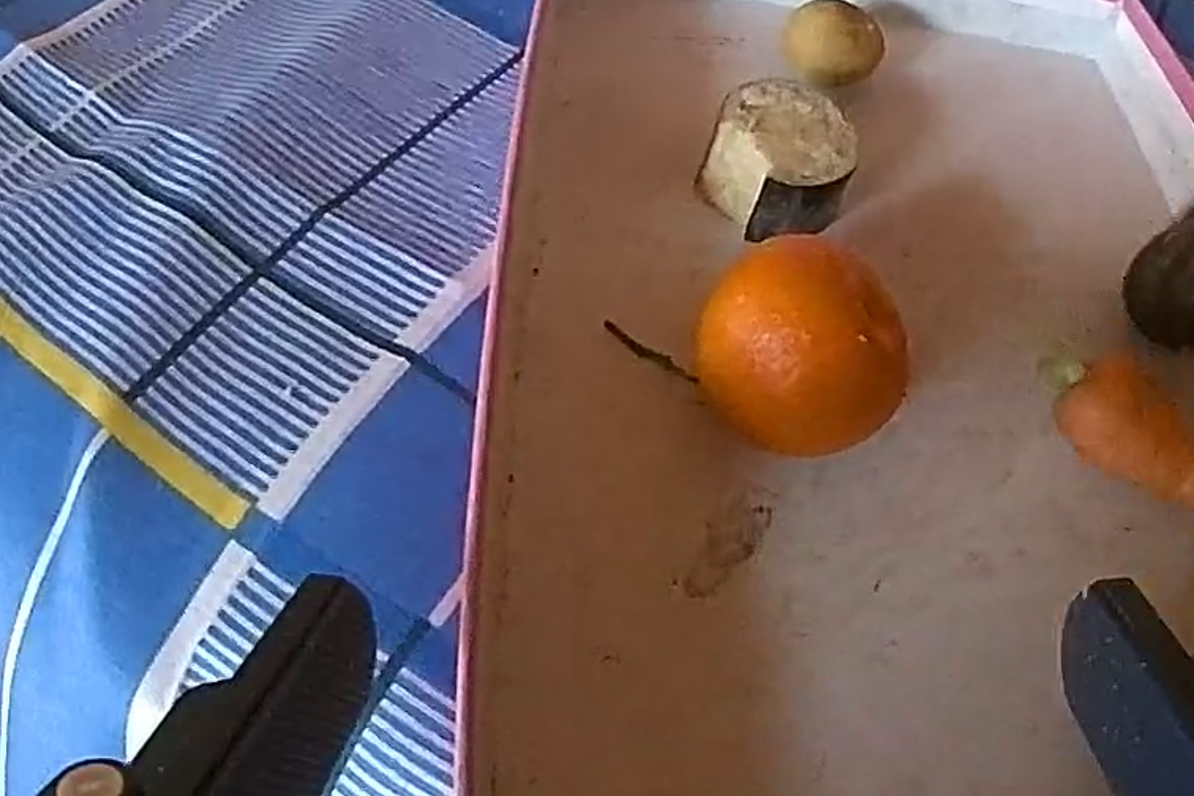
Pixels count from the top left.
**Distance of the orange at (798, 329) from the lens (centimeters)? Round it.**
The orange at (798, 329) is at a depth of 16 cm.

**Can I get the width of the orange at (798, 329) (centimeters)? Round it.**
To fit around the orange at (798, 329), the fingers should spread 4 cm.

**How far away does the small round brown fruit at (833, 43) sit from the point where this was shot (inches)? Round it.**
The range from the camera to the small round brown fruit at (833, 43) is 10 in.

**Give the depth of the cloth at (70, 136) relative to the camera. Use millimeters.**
From the lens, the cloth at (70, 136) is about 210 mm away.

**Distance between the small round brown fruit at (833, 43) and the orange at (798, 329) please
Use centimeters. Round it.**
The actual distance between the small round brown fruit at (833, 43) and the orange at (798, 329) is close to 12 cm.

